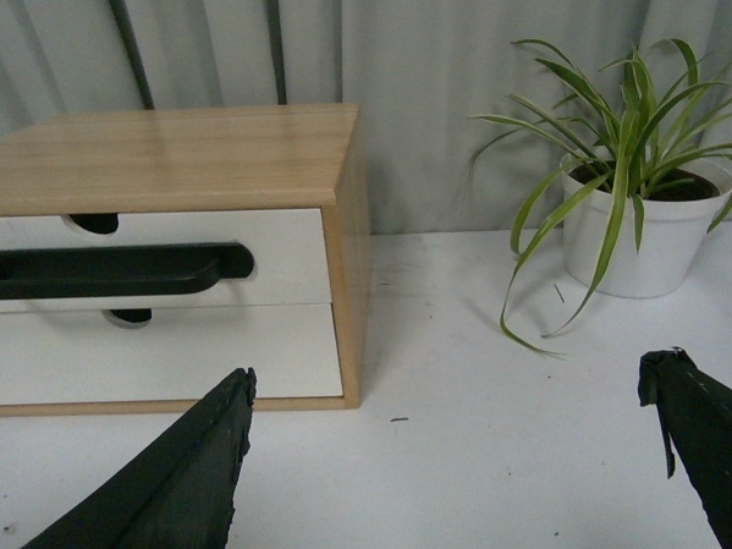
Q1. Along the gripper's pointing direction, would the black handle seen at [137, 270] lie beyond a 100 mm advance? (Y/N)
A1. Y.

Q2. Which way is the black handle seen at [137, 270], left or right of the gripper jaws?
A2. Left.

